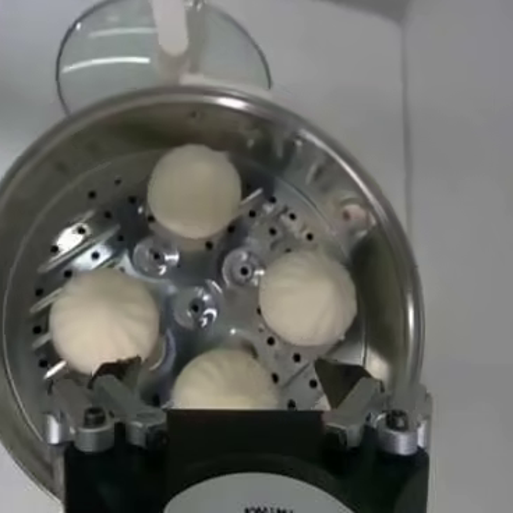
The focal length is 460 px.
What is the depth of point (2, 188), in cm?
28.9
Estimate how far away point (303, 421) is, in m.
0.154
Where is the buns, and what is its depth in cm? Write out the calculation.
Pixel: (194, 190)
Endpoints: (150, 175), (238, 207)
Size in the image = sqrt((238 - 150)**2 + (207 - 175)**2) = 94 px
Physical size ~ 7.4 cm
Depth = focal length * physical size / size in the image = 460 * 7.4 / 94 = 36.2 cm
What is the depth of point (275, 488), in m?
0.121
